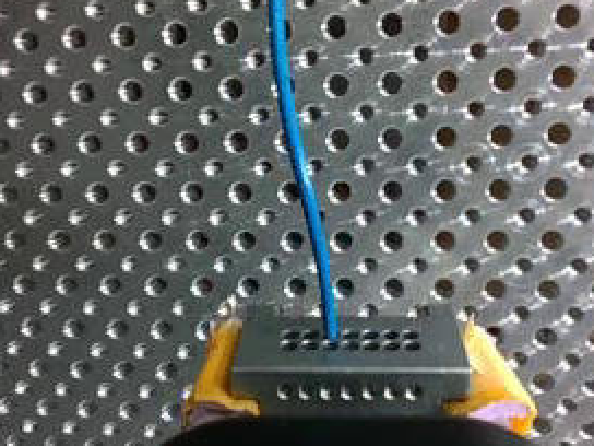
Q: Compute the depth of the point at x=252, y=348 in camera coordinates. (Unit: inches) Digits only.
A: 4.6
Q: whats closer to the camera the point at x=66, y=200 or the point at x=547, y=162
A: point at x=547, y=162
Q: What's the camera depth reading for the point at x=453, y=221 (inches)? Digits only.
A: 9.9
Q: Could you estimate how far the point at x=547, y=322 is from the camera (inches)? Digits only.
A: 10.0
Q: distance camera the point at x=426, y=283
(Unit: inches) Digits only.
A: 10.2
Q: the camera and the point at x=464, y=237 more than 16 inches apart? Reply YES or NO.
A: NO
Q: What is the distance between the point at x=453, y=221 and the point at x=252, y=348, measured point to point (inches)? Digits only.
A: 6.0
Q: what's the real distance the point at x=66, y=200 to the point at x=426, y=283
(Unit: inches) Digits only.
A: 6.0
